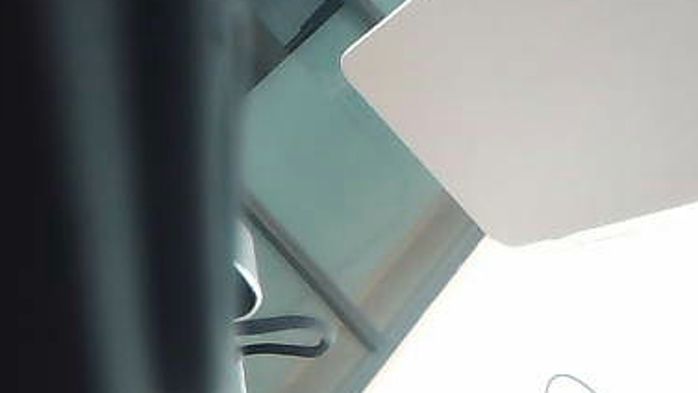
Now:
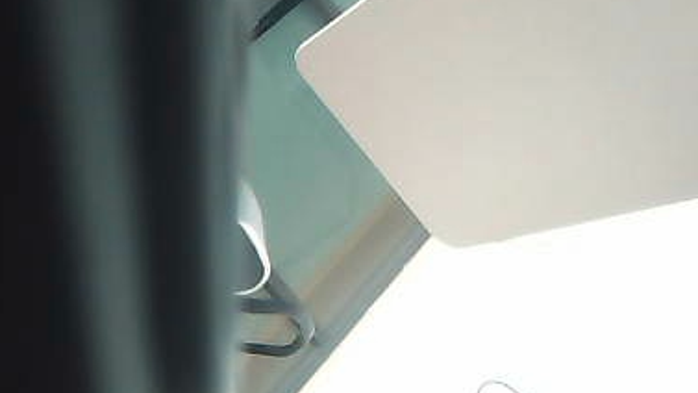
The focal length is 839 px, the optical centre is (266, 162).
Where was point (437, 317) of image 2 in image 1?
[499, 317]
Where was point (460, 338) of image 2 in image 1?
[523, 337]
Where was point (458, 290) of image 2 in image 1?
[519, 288]
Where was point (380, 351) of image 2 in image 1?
[443, 352]
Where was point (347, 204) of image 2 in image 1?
[397, 206]
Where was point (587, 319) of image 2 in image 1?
[654, 313]
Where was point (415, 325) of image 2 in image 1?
[477, 325]
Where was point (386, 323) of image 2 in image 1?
[447, 324]
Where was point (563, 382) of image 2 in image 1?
[632, 378]
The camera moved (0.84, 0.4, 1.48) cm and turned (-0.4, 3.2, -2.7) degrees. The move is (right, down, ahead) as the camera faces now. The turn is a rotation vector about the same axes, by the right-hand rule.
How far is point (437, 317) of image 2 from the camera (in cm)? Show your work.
In image 1: (499, 317)
Lens distortion: small
Without the rotation = (499, 317) rotated by (0.4, -3.2, 2.7) degrees = (442, 318)
Parallax in x = 442 - 437 = 5 px, too small to triangulate
Depth by eye ≈ 88.1 cm
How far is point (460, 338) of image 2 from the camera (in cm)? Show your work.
In image 1: (523, 337)
Lens distortion: small
Without the rotation = (523, 337) rotated by (0.4, -3.2, 2.7) degrees = (464, 339)
Parallax in x = 464 - 460 = 4 px, too small to triangulate
Depth by eye ≈ 81.6 cm
